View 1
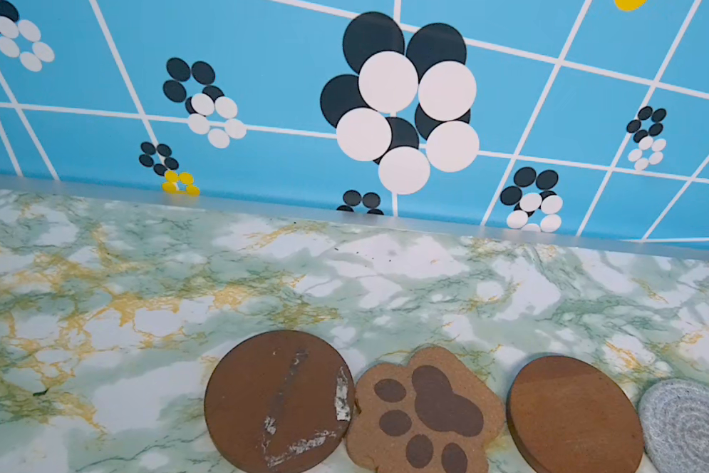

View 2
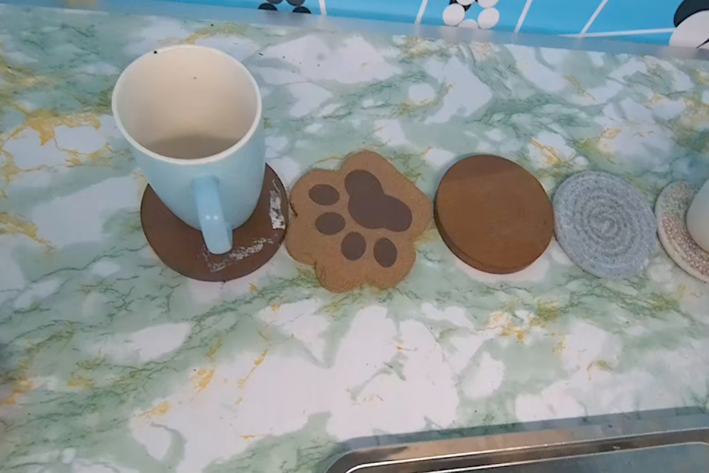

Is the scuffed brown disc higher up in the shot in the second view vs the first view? Yes
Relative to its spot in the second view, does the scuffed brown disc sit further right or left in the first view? Left
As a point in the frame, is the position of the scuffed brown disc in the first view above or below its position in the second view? Below
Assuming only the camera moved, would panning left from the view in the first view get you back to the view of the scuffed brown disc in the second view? Yes
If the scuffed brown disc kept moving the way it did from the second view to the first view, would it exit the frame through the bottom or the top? The bottom
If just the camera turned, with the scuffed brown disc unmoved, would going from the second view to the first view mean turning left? No
